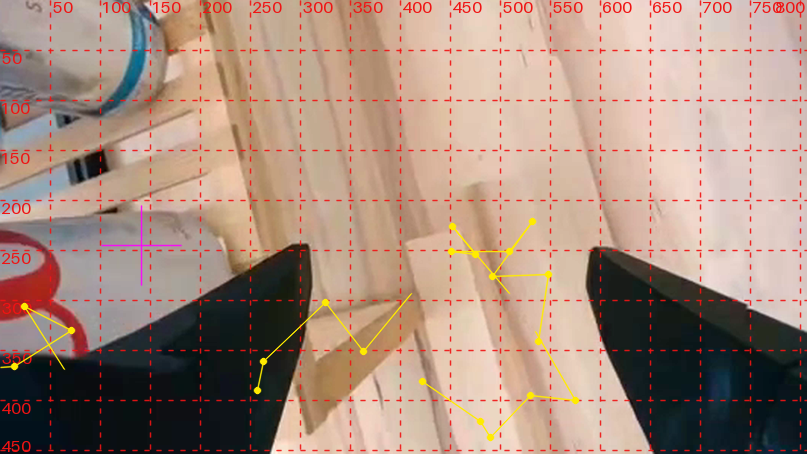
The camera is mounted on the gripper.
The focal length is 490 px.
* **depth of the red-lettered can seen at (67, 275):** 13 centimetres
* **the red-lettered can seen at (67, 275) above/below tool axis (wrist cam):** down by 1 centimetre
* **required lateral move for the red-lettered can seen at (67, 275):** left
